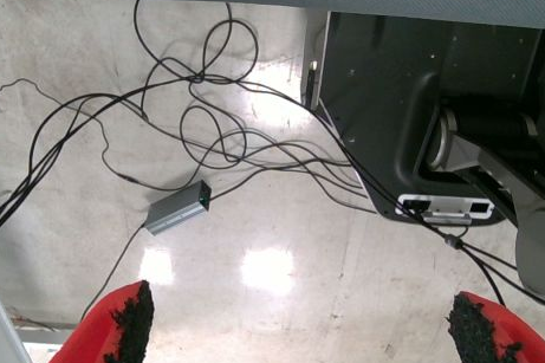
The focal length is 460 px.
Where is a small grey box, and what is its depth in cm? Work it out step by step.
Position in the image: (187, 202)
Edge pixels: (144, 223), (211, 192)
Size in pixels = sqrt((211 - 144)^2 + (223 - 192)^2) = 74 px
Physical size ≈ 22.1 cm
Distance from the camera = focal length * physical size / size in pixels = 460 * 22.1 / 74 = 137.4 cm
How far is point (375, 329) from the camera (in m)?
1.897
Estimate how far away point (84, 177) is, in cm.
139.9
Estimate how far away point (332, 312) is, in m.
1.825
